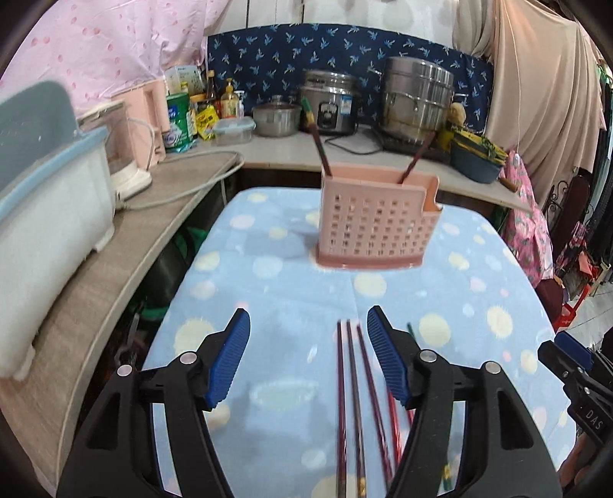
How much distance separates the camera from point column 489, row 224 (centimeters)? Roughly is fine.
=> 50 cm
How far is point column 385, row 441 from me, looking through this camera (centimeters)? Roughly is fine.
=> 17 cm
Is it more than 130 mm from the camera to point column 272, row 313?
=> Yes
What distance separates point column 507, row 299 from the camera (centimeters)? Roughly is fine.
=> 31 cm
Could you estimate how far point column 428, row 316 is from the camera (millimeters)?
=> 295 mm
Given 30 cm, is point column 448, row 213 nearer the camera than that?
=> No
